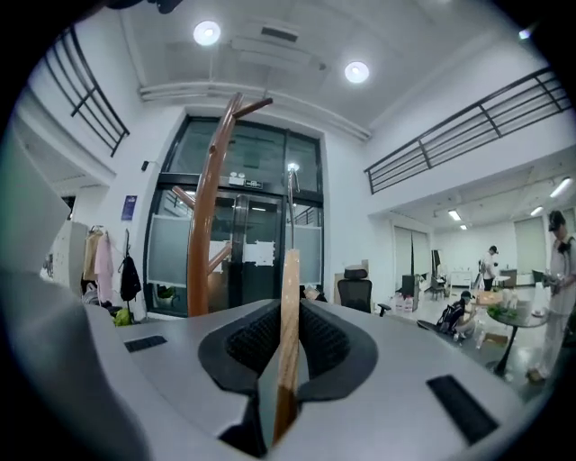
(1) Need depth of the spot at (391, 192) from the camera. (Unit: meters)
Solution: Approximately 2.821 m.
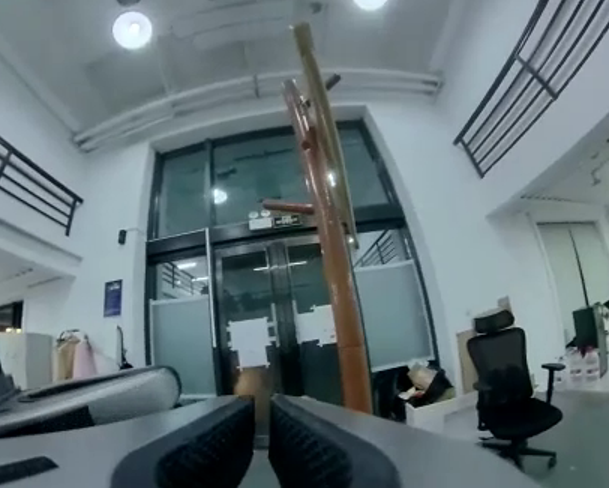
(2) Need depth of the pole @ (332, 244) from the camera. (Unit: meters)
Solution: Approximately 0.315 m.
